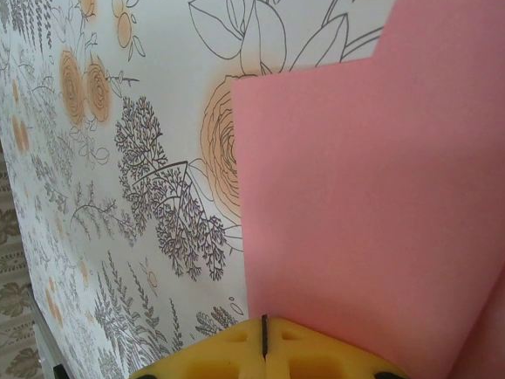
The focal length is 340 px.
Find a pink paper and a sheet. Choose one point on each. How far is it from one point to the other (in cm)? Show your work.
Pink paper: pixel (389, 165), depth ≈ 5.8 cm
Sheet: pixel (112, 86), depth ≈ 14.5 cm
Gap in the image plane ≈ 9.6 cm
Depth gap = 14.5 − 5.8 = 8.7 cm
Straight-line distance = √(gap in the image plane² + depth gap²) = √(9.6² + 8.7²) = 13.0 cm
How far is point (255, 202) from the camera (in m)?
0.087
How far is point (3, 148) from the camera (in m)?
0.444
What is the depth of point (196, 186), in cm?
11.0
